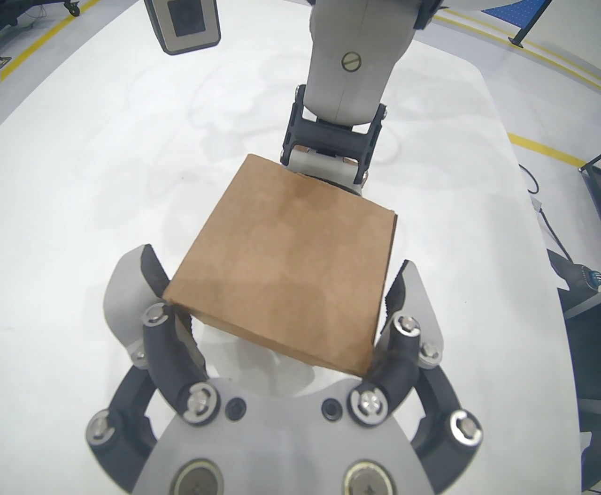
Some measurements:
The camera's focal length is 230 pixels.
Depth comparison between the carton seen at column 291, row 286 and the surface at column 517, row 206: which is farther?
surface at column 517, row 206
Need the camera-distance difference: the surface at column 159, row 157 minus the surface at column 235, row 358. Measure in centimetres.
5.4
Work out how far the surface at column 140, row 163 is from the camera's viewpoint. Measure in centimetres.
19.6
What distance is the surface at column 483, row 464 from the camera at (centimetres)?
13.9
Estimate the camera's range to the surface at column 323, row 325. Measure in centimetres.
9.0
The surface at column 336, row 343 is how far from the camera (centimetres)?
8.8
